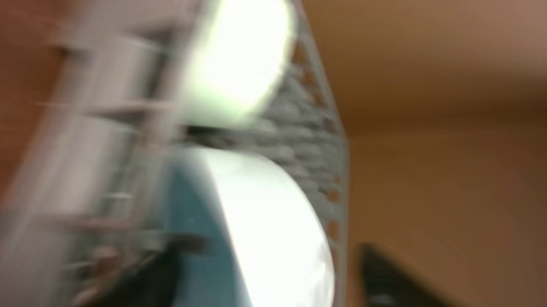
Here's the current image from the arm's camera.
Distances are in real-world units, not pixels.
<question>What's the straight distance from the spot at column 478, row 21 over to the spot at column 332, row 17?</question>
<answer>About 9.1 in</answer>
<question>Work out how far the spot at column 408, row 225 is from the spot at column 451, row 240.</question>
<answer>About 3.6 in</answer>
<question>Camera-to-spot at column 332, row 17 range?</question>
<answer>About 17.8 in</answer>
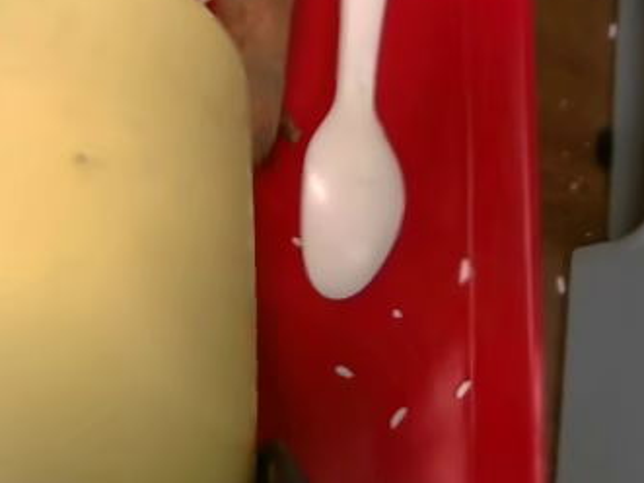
<question>What's the straight distance from the spot at column 567, row 396 over to the small yellow cup @ column 16, row 224?</question>
<answer>About 8.0 in</answer>
<question>Work out how far the spot at column 104, row 2 is from the spot at column 397, row 413.</question>
<answer>About 5.3 in</answer>
<question>Camera-to-small yellow cup @ column 16, row 224 range?</question>
<answer>About 2.7 in</answer>
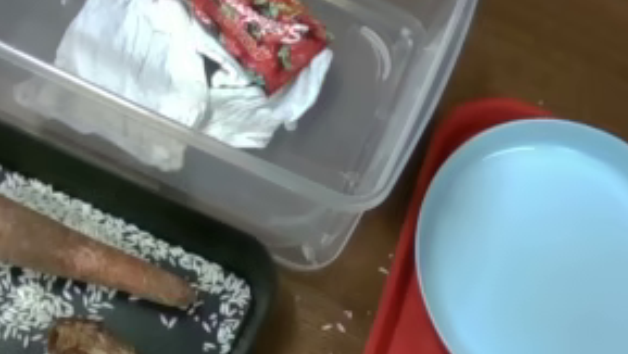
<question>What's the straight distance from the spot at column 524, row 68 over to the brown stick @ column 68, row 250?</question>
<answer>About 12.2 in</answer>
<question>Work out how far the spot at column 266, row 33 is from the spot at column 261, row 192.</question>
<answer>About 4.5 in</answer>
<question>Camera-to-brown stick @ column 68, row 250 range?</question>
<answer>About 13.9 in</answer>
